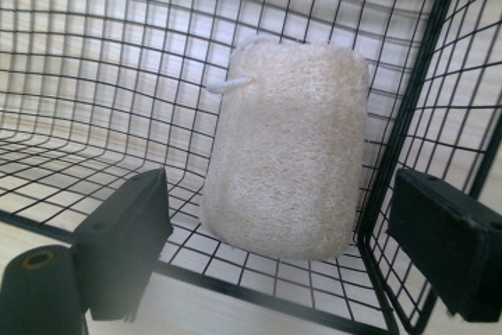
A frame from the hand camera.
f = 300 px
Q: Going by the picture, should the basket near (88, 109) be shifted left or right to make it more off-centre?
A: left
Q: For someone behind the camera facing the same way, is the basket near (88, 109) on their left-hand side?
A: yes
